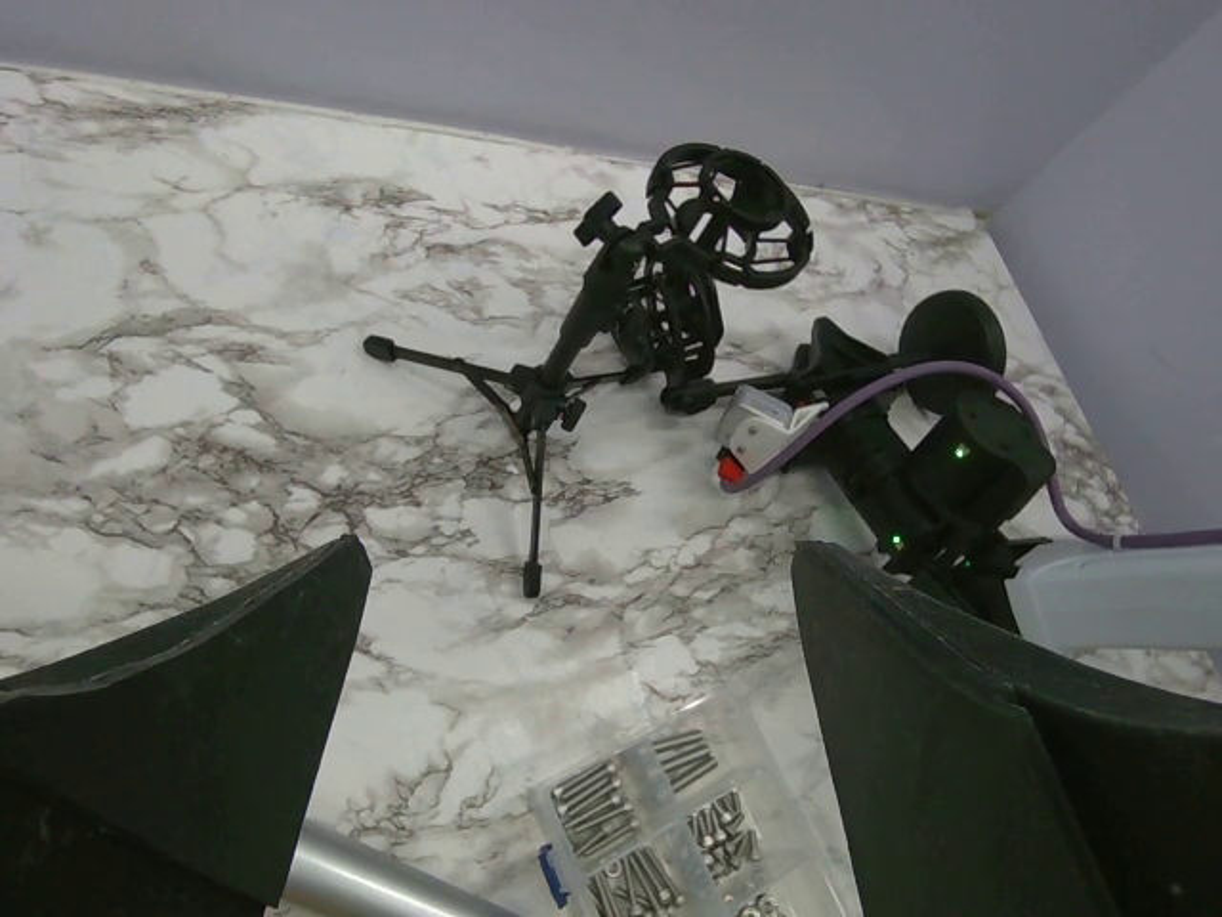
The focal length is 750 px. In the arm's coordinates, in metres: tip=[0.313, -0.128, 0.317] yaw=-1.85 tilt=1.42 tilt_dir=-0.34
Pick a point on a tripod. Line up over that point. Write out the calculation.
Tripod: pixel (543, 413)
Spot straight below the gripper: (385, 774)
Gap right in the image ≈ 0.054 m
Gap up in the image ≈ 0.196 m
Image right, in the arm's axes = (cos(yaw), sin(yaw)) = (cos(-1.85), sin(-1.85)) = (-0.276, -0.961)
Image up, in the arm's axes = (-sin(yaw), cos(yaw)) = (0.961, -0.276)
Move = gap right × image right + gap up × image up = 0.054 × (-0.276, -0.961) + 0.196 × (0.961, -0.276) = (0.173, -0.106) m
Goal = tip + move = (0.313, -0.128) + (0.173, -0.106) = (0.486, -0.234) m
Distance to move = √(0.173² + (-0.106)²) = 0.203 m
Already lined up (within 0.02 m)? 0.203 ≥ 0.02, so no
